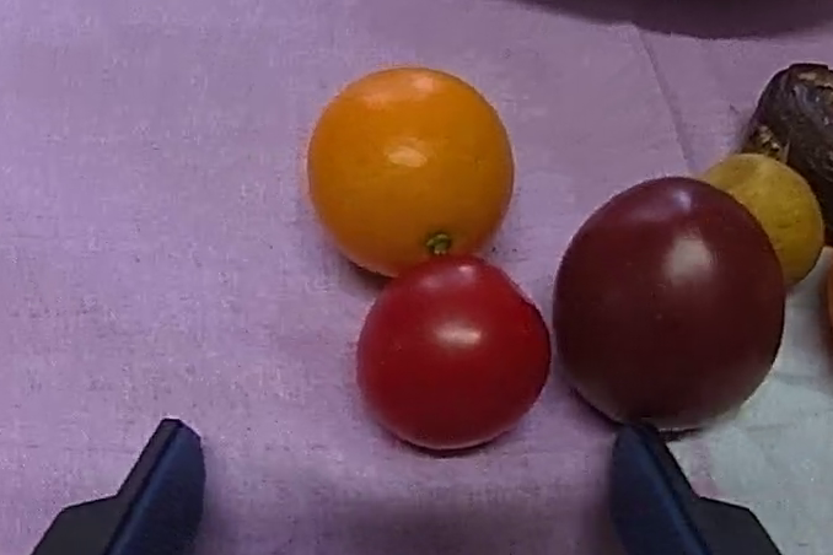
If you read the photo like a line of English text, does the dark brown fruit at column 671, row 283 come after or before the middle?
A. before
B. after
B

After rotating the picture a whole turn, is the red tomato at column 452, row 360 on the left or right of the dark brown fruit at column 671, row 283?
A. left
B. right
A

